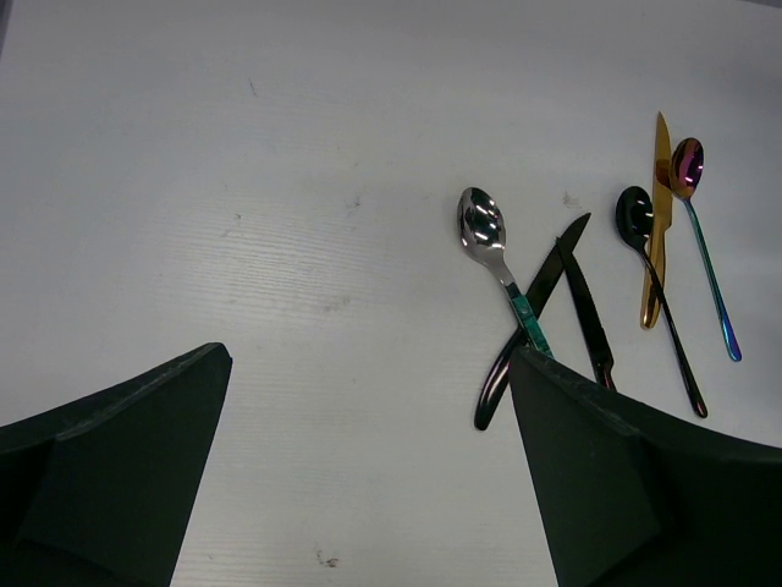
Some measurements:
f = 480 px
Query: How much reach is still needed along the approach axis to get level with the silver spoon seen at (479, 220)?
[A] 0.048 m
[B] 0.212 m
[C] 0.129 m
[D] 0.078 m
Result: B
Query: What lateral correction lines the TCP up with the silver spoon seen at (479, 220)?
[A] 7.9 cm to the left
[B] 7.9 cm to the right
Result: B
